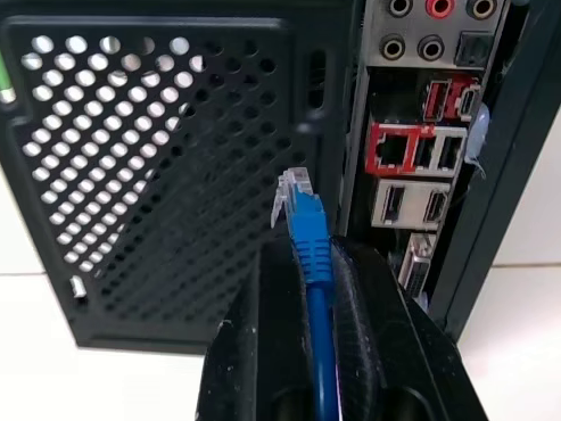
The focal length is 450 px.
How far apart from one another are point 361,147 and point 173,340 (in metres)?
0.14

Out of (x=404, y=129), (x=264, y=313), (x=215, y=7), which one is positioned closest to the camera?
(x=264, y=313)

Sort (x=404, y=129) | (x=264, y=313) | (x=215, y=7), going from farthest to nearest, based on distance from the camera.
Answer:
(x=404, y=129), (x=215, y=7), (x=264, y=313)

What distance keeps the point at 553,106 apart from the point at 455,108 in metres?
0.03

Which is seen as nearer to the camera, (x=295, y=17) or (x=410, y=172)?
(x=295, y=17)

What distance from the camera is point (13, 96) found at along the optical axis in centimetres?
14.7

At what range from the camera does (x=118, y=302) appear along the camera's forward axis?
0.676ft

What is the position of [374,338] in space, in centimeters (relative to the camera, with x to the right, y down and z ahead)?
(1.3, 1.8, 6.4)

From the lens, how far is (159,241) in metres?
0.18

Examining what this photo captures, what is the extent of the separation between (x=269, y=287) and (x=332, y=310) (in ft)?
0.05

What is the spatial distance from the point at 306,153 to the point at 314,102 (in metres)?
0.02

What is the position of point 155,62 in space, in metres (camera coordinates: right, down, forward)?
(-0.039, -0.046, 0.139)

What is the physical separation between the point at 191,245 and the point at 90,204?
0.04m

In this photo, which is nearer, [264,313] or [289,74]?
[264,313]

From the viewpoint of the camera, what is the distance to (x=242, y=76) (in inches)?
5.56

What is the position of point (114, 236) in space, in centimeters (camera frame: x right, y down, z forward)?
(-6.8, 1.1, 18.2)

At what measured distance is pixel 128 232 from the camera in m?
0.18

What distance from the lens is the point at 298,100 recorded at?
0.15 metres

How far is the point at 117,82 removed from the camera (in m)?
0.14

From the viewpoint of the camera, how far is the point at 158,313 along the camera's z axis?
21.0 cm

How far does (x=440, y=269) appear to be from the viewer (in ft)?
0.65

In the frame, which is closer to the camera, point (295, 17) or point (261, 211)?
point (295, 17)

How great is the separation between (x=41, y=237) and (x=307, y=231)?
14.0 cm
